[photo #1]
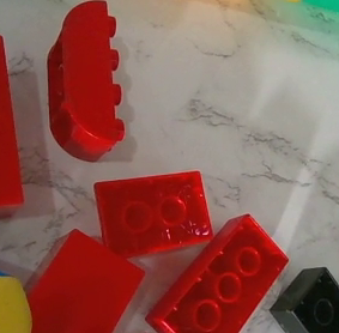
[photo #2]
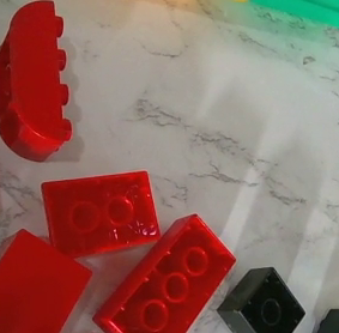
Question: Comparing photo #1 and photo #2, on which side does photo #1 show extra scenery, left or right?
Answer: left

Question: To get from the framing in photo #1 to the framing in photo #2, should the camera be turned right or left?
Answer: right

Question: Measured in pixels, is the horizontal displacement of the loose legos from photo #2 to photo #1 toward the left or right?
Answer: right

